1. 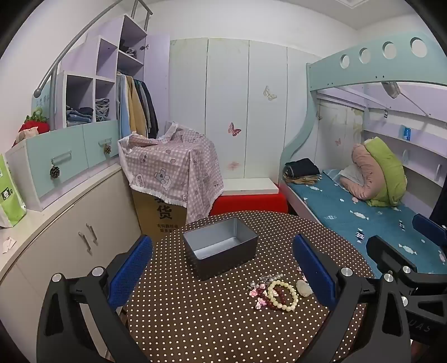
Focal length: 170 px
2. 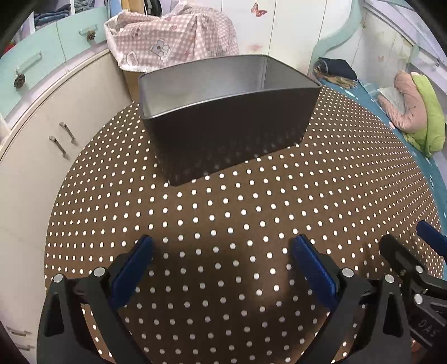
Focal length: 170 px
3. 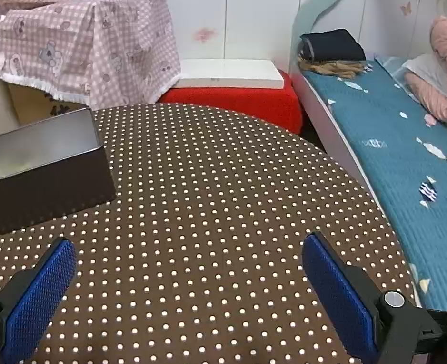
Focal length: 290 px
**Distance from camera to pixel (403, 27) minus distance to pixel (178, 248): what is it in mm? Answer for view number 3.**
1122 mm

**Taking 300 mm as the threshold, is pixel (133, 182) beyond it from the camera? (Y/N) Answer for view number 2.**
N

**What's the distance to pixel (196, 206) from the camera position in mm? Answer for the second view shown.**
131 mm

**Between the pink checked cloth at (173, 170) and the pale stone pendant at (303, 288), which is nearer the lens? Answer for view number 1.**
The pale stone pendant

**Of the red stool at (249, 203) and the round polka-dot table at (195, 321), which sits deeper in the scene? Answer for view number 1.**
The red stool

